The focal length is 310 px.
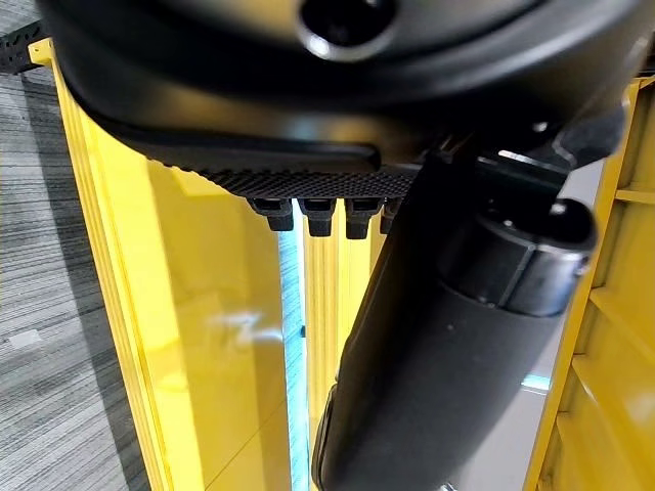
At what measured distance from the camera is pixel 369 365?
2.61 inches

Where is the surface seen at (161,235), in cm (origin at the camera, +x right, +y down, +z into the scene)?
(-31.3, -3.7, 53.7)

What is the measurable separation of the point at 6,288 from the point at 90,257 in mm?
135

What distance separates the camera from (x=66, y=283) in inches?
23.28

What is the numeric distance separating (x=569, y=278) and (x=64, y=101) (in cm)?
57.6

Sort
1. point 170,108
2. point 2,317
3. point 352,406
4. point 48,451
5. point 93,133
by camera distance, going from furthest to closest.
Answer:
point 48,451 > point 2,317 > point 93,133 > point 352,406 > point 170,108

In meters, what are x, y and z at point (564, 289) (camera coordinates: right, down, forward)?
(0.036, 0.005, 0.050)

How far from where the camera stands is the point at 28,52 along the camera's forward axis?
40.3 cm

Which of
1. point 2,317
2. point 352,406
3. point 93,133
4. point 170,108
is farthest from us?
point 2,317

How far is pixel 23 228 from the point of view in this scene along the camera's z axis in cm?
52.4

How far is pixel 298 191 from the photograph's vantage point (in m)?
0.092

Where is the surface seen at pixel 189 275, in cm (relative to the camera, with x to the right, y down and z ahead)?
(-29.5, 3.5, 60.0)

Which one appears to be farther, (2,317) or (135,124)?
(2,317)

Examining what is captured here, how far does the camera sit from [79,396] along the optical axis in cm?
64.1

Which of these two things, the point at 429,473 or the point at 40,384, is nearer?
the point at 429,473

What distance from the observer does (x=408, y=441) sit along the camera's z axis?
7.1 centimetres

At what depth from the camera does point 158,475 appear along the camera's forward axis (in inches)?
24.76

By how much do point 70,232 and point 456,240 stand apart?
0.757 m

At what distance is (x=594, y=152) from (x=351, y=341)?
0.061m

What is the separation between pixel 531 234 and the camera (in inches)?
1.90

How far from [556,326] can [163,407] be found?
71.3 cm

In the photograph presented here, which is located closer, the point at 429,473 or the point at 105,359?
the point at 429,473

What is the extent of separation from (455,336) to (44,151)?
0.745 m
